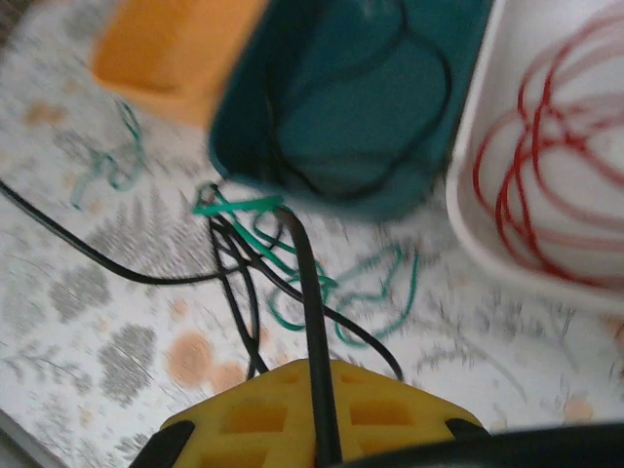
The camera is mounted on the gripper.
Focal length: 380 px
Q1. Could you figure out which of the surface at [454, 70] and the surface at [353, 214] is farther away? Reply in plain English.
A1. The surface at [454, 70] is the farther one.

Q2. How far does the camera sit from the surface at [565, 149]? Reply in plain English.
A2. Estimated at 24.5 cm.

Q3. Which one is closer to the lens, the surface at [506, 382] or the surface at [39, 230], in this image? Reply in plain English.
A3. The surface at [506, 382], I think.

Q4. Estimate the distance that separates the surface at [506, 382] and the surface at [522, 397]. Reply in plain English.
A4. About 1.0 cm apart.

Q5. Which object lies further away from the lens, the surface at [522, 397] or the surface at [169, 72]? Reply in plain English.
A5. Probably the surface at [169, 72].

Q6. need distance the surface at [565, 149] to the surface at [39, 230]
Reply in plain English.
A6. Looks like 47.2 cm.

